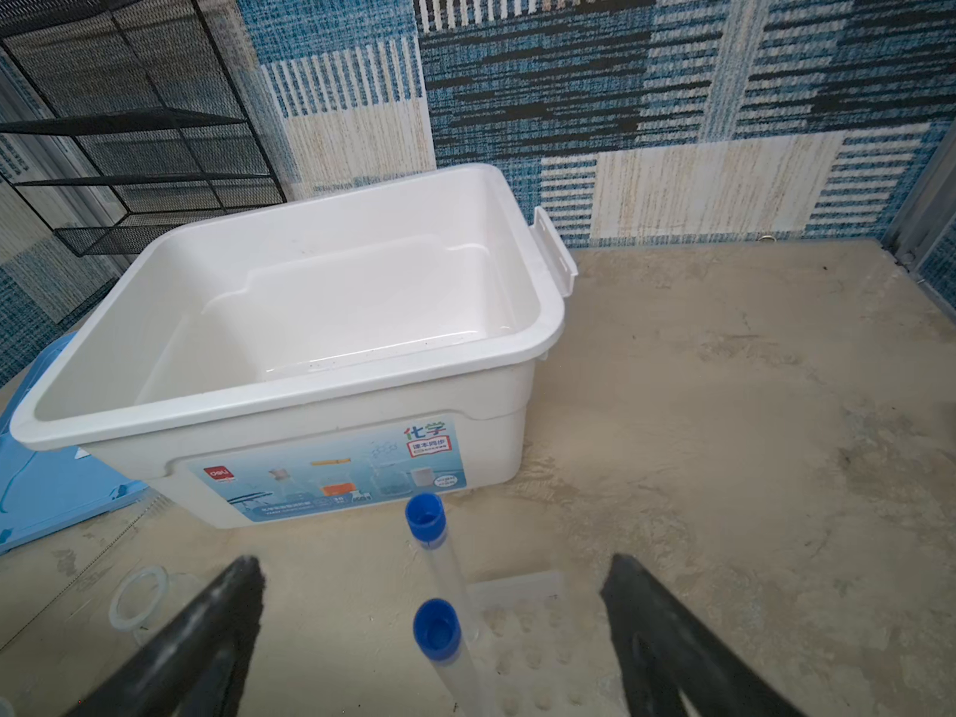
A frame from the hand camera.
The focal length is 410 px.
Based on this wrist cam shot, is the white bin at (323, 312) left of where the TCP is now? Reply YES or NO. YES
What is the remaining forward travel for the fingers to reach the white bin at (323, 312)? 35.0 cm
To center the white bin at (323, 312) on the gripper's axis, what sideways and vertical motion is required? left by 11.6 cm / down by 7.2 cm
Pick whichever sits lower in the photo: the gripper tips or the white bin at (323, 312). the gripper tips
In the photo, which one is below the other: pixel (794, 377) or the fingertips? the fingertips
